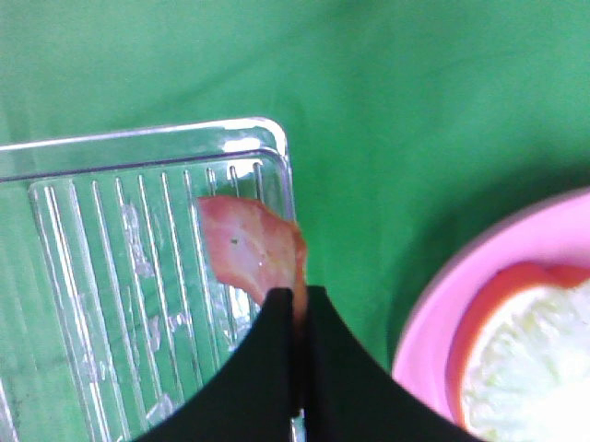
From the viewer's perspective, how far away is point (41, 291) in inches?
8.98

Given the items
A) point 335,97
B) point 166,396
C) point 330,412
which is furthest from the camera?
point 166,396

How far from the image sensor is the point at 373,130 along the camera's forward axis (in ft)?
0.671

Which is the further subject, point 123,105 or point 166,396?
point 166,396

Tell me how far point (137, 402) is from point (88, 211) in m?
0.105

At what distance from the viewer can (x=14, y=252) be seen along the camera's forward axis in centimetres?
22.4

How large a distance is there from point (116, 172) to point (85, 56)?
0.052 meters

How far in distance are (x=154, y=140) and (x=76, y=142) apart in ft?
0.118

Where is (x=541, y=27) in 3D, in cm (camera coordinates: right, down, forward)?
(10.4, -7.3, 19.3)

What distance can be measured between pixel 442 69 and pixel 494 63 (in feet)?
0.073

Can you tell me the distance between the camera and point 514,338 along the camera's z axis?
0.203 m

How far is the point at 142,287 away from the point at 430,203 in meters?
0.145

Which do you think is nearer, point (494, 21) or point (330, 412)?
point (330, 412)

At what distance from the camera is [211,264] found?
21.4cm

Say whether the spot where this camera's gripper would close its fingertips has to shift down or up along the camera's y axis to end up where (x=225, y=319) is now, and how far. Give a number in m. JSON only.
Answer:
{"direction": "down", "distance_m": 0.028}

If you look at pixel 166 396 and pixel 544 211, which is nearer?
pixel 544 211

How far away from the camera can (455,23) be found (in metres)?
0.193

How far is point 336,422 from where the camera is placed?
63 mm

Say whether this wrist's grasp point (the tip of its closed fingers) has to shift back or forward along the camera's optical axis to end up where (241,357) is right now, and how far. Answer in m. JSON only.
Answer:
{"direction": "back", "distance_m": 0.037}

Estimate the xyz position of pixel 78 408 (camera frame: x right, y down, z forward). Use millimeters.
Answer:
(-113, 110, 243)

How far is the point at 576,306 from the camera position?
0.194 m

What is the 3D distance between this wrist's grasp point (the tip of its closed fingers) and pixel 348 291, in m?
0.107

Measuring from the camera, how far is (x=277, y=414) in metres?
0.065

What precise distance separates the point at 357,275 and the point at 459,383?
0.223 ft

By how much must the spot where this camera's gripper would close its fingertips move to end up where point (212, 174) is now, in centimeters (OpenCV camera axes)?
(-3.7, -4.4, 9.1)

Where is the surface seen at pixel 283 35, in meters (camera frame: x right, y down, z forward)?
(-0.004, -0.071, 0.196)

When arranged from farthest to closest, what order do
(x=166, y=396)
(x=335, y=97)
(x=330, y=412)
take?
(x=166, y=396), (x=335, y=97), (x=330, y=412)
